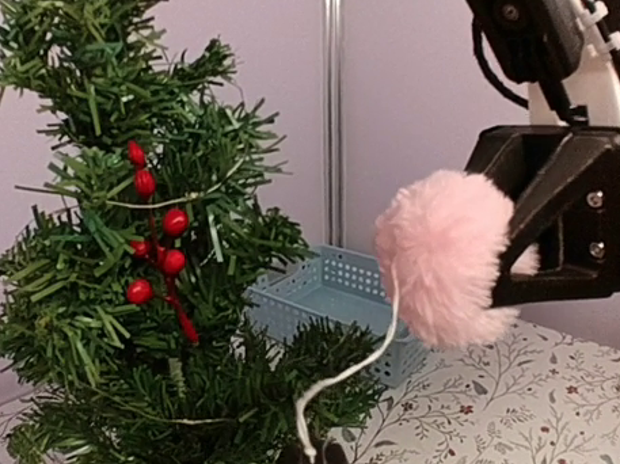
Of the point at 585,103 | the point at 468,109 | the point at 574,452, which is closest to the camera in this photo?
the point at 585,103

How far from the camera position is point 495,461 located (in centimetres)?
44.3

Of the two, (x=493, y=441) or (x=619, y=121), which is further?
(x=493, y=441)

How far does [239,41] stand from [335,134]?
303 mm

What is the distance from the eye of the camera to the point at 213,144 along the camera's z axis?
6.52 inches

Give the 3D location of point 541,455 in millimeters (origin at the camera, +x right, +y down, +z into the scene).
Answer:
(265, 256, 442)

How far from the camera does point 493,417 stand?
1.678ft

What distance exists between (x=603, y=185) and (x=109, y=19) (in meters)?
0.185

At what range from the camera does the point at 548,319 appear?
29.63 inches

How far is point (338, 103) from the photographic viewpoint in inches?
36.73

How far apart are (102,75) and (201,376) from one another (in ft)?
0.482

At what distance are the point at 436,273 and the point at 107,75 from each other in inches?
4.91

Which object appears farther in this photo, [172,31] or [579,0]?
[172,31]

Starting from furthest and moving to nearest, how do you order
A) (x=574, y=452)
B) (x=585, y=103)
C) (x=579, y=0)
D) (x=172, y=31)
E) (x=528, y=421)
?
(x=172, y=31)
(x=528, y=421)
(x=574, y=452)
(x=585, y=103)
(x=579, y=0)

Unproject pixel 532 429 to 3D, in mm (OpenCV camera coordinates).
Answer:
(270, 240, 483)

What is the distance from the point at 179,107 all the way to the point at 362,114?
787mm

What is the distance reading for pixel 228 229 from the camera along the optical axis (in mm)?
168

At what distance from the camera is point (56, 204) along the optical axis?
0.568 metres

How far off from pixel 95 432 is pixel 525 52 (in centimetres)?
27.9

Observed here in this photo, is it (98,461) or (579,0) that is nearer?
(579,0)

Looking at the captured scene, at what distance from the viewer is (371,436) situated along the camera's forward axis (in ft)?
1.638

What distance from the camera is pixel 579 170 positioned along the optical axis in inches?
5.74

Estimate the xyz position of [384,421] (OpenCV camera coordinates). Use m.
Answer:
(0.090, 0.228, 0.522)
